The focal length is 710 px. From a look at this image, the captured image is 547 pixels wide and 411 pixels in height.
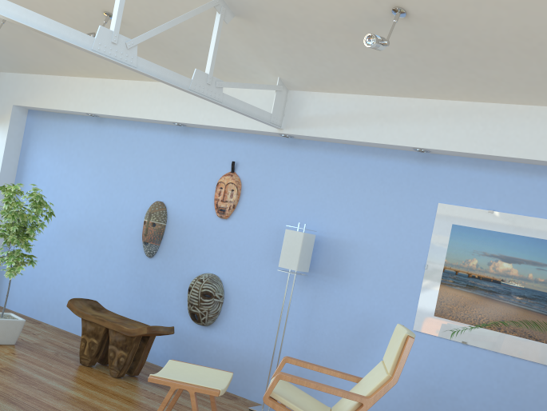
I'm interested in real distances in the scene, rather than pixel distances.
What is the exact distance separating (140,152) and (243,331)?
2116 mm

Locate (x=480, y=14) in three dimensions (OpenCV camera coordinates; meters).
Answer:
(1.18, -1.08, 4.08)

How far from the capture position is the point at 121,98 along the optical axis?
22.5 feet

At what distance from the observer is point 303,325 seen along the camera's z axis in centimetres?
562

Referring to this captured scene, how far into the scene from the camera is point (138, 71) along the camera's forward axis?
14.5 feet

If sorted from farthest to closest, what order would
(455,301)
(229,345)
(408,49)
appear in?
(229,345)
(455,301)
(408,49)

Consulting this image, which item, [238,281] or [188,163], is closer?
[238,281]

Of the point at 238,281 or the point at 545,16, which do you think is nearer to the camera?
the point at 545,16

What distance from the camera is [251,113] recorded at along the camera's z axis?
5410 millimetres

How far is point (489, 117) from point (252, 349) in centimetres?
264

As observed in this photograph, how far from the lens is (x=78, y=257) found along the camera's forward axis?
284 inches

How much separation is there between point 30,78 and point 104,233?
6.51 feet

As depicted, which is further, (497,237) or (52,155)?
(52,155)

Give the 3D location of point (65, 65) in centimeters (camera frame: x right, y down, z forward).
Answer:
(-206, -138, 712)

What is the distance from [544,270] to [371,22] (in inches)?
77.3

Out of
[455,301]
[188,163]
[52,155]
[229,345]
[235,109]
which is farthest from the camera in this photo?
[52,155]

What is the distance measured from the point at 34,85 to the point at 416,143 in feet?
14.7

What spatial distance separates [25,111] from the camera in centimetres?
797

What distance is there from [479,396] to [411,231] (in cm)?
125

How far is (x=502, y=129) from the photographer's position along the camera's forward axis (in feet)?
15.5

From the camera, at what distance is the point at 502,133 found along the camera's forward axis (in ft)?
15.5

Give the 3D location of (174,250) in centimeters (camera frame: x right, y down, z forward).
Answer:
(-91, 42, 649)

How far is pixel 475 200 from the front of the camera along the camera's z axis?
4.97 metres
